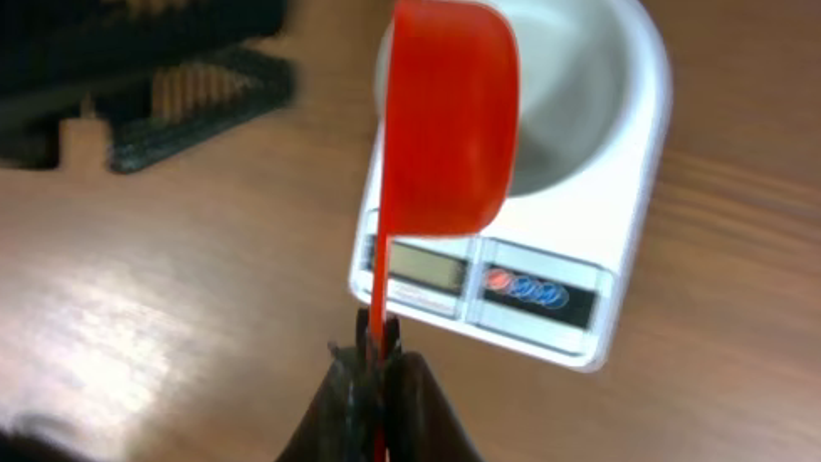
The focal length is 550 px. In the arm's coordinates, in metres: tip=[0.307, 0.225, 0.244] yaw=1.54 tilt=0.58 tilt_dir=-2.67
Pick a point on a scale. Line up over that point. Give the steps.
Scale: pixel (519, 286)
Spot straight below the gripper: (513, 263)
Offset right in the picture ≈ 0.003 m
Offset up in the picture ≈ -0.013 m
Picture right, in the arm's axes = (cos(yaw), sin(yaw)) = (cos(1.54), sin(1.54)) = (0.031, 1.000)
Picture up, in the arm's axes = (-sin(yaw), cos(yaw)) = (-1.000, 0.031)
Move = offset right × picture right + offset up × picture up = 0.003 × (0.031, 1.000) + (-0.013) × (-1.000, 0.031) = (0.013, 0.003) m
Goal = tip + move = (0.307, 0.225) + (0.013, 0.003) = (0.320, 0.228) m
Distance to move = √(0.013² + 0.003²) = 0.013 m
Already lined up (within 0.02 m)? 0.013 < 0.02, so yes
